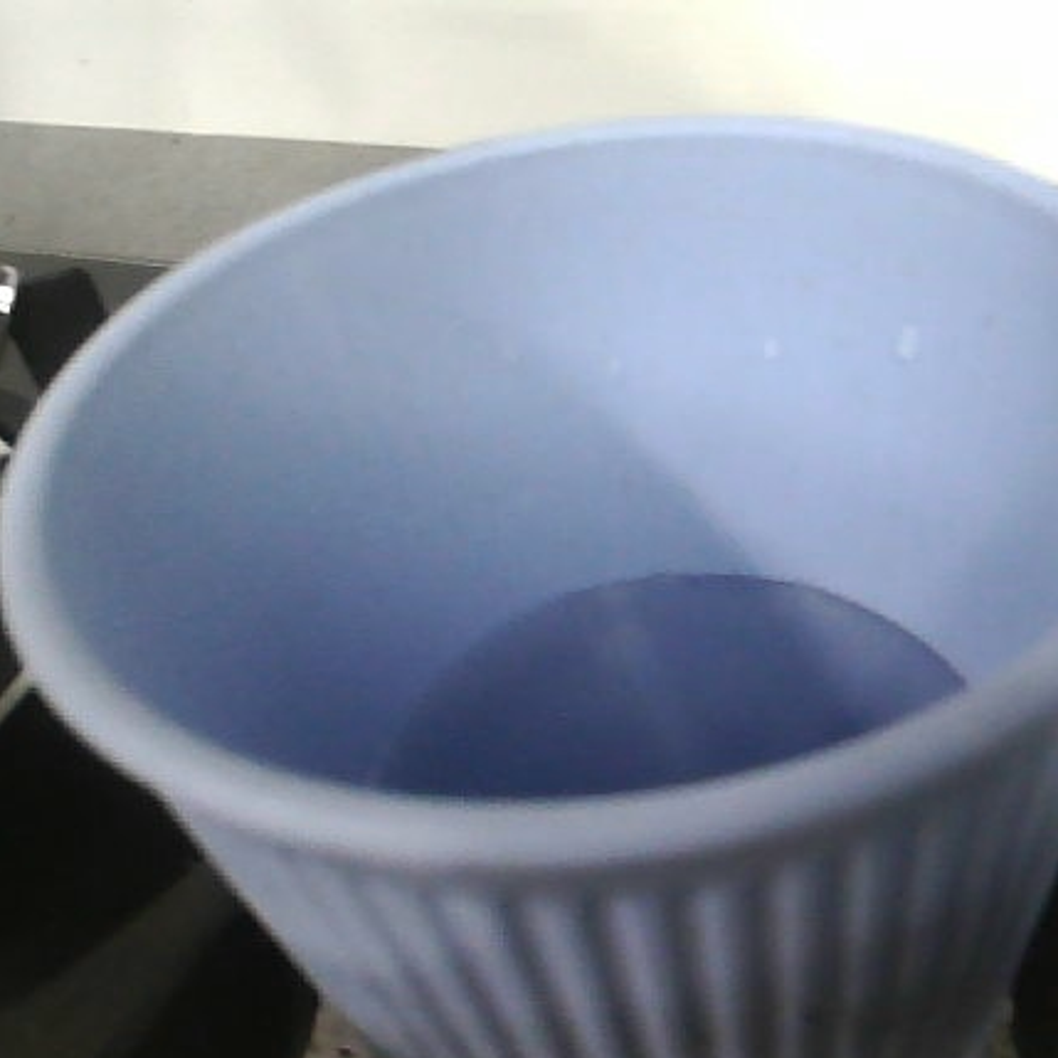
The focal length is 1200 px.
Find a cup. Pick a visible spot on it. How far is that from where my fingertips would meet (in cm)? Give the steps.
Where the fingertips would meet: at (682, 894), depth ≈ 11.7 cm
Cup: at (615, 492), depth ≈ 13.1 cm
Forward = object depth - fingertip depth = 13.1 - 11.7 = 1.4 cm
Right of the fingertips ≈ -0.7 cm
Down from the fingertips ≈ -4.0 cm
Straight-line distance = sqrt(forward^2 + right^2 + down^2) = sqrt(1.4^2 + (-0.7)^2 + (-4.0)^2) = 4.3 cm
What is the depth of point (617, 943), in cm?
6.4
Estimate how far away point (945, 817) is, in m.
0.063
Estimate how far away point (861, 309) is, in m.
0.114
